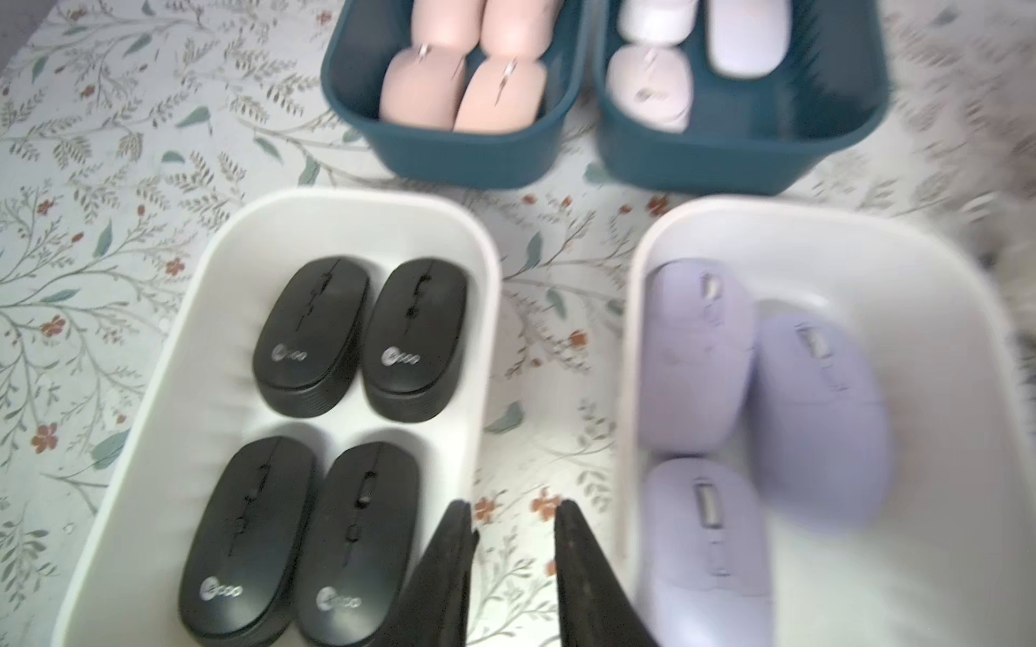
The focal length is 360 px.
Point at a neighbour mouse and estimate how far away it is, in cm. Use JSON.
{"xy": [411, 344], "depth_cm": 22.4}
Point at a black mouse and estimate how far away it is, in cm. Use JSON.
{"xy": [235, 596], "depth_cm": 18.7}
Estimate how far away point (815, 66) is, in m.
0.256
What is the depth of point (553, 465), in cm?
22.5
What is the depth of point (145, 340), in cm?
26.5
